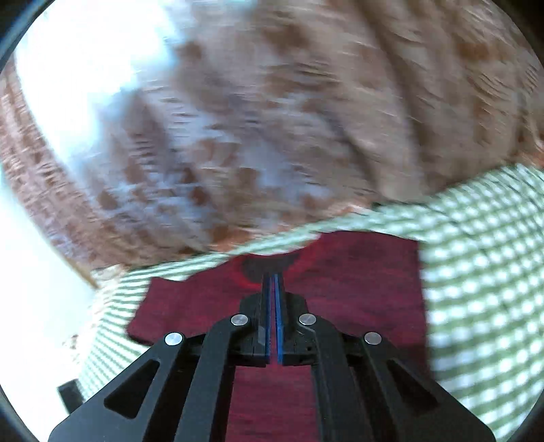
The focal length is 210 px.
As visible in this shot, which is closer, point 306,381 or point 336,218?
point 306,381

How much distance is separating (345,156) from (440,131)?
0.153 meters

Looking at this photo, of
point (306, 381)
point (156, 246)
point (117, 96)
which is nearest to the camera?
point (306, 381)

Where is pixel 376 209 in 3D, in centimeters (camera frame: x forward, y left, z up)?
(33.4, -18.2, 3.1)

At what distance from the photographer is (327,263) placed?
0.860 feet

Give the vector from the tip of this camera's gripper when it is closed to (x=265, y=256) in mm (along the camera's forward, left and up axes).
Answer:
(231, 14, -15)

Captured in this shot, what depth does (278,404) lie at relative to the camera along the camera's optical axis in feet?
0.521

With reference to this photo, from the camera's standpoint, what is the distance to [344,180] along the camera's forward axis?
338 mm

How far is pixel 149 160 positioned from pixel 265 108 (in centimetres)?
21.7

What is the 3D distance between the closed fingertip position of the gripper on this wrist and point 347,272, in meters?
0.137

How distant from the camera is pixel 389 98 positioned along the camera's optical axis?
0.178 m

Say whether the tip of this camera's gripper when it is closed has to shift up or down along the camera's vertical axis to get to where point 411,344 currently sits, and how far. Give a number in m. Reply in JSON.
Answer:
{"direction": "down", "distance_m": 0.080}

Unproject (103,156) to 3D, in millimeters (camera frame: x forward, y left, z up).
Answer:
(287, 325, 134)

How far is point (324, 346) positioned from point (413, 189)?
30.1 cm

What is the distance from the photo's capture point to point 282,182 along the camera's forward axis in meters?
0.359

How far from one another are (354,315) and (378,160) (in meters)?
0.221

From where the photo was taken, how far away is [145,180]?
345 mm

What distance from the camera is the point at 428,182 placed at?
10.23 inches

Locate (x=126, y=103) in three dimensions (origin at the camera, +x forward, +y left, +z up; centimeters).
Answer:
(24.8, 25.2, 21.4)

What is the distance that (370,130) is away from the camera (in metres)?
0.240

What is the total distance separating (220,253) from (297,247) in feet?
0.654

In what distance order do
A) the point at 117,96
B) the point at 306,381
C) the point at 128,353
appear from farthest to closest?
1. the point at 128,353
2. the point at 117,96
3. the point at 306,381

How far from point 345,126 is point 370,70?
0.102m

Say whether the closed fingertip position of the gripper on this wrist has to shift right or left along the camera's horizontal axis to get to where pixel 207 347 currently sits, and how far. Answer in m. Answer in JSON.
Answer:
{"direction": "left", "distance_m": 0.023}

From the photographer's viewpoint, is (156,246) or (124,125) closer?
(124,125)

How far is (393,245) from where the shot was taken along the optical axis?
0.219 meters

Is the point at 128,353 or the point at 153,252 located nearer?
the point at 128,353
